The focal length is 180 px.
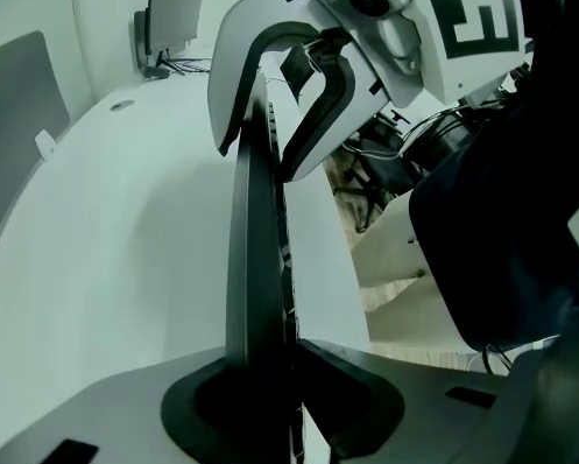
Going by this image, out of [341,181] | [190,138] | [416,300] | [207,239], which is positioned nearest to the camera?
[207,239]

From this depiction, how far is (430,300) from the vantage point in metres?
0.324

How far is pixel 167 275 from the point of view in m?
0.157

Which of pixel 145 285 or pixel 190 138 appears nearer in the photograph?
pixel 145 285

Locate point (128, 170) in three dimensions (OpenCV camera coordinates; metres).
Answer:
(-0.243, -0.103, 0.208)

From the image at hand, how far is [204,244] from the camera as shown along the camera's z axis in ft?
0.622

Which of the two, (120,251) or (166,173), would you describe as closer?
(120,251)

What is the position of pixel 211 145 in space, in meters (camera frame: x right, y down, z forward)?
(-0.135, -0.157, 0.285)

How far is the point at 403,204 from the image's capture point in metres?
0.415

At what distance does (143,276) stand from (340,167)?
1837 mm

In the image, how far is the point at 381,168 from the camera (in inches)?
43.17

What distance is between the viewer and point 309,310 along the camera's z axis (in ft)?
0.618

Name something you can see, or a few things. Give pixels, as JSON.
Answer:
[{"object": "keyboard", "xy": [255, 252]}]

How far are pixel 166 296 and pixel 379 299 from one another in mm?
1319

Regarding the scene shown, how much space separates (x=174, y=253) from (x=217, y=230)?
0.057 m

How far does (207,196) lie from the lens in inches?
8.86

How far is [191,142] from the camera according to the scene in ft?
0.907

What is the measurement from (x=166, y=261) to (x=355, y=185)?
5.612 feet
